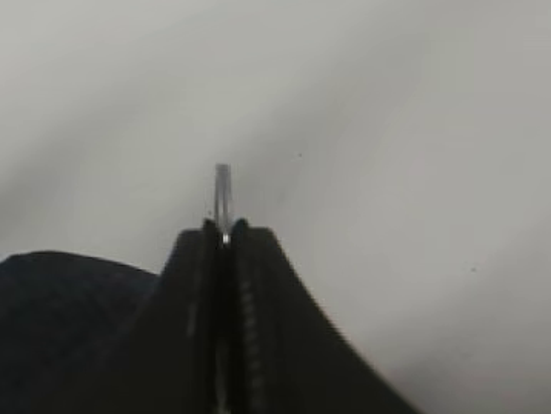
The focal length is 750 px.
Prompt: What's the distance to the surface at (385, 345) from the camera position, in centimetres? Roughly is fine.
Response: 32 centimetres

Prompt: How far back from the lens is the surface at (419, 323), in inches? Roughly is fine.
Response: 13 inches

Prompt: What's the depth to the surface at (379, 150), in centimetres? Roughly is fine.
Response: 38 centimetres

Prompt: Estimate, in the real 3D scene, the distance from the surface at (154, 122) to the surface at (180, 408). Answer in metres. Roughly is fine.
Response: 0.39 metres

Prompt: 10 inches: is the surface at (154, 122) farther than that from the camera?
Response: yes

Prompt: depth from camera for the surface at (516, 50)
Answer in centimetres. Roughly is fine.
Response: 39 centimetres

